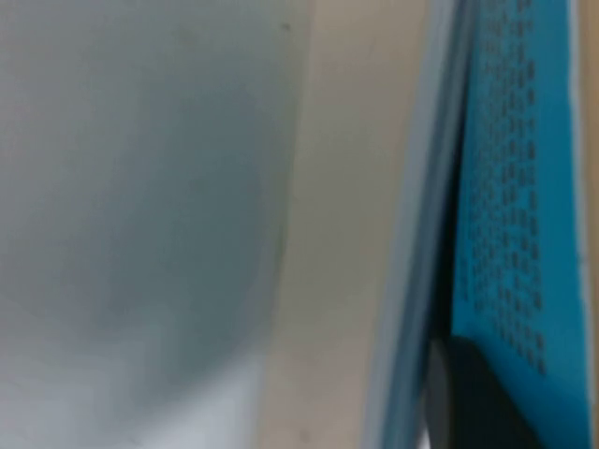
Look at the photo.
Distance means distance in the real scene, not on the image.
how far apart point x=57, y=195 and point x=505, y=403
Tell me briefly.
roughly 79 mm
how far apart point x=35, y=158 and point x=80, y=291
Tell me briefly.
roughly 25 mm
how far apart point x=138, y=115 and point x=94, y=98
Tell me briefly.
roughly 10 mm
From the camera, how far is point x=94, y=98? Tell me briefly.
Roughly 103 mm from the viewpoint.
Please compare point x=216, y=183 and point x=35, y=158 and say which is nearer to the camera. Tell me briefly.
Point x=35, y=158 is the nearer one.
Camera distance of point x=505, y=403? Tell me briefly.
Maybe 82 mm.
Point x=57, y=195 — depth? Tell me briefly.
It's about 98 mm away.
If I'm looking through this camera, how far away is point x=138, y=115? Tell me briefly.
Its depth is about 111 mm.
